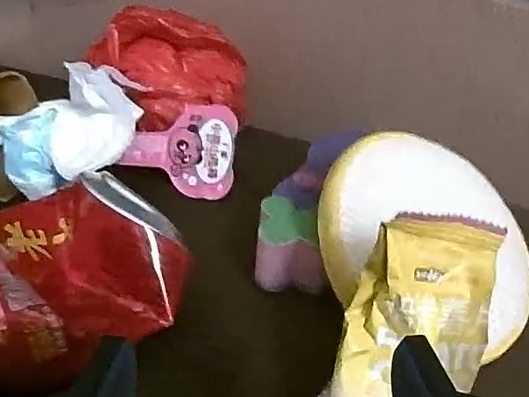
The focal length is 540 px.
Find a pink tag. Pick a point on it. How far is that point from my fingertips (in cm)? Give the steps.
Where the fingertips would meet: pixel (268, 353), depth ≈ 12.9 cm
Pink tag: pixel (201, 156), depth ≈ 28.9 cm
Ahead = object depth − fingertip depth = 28.9 − 12.9 = 16.0 cm
Right of the fingertips ≈ -3.5 cm
Down from the fingertips ≈ -6.3 cm
Distance = √(ahead² + right² + down²) = √(16.0² + (-3.5)² + (-6.3)²) = 17.5 cm
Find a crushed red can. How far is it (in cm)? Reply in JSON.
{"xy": [65, 296], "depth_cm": 18.1}
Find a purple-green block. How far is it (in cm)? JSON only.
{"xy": [292, 225], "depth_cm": 22.7}
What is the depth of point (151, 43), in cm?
31.4
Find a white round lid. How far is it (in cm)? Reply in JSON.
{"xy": [402, 179], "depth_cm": 22.1}
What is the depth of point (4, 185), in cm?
27.9
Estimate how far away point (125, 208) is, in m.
0.206
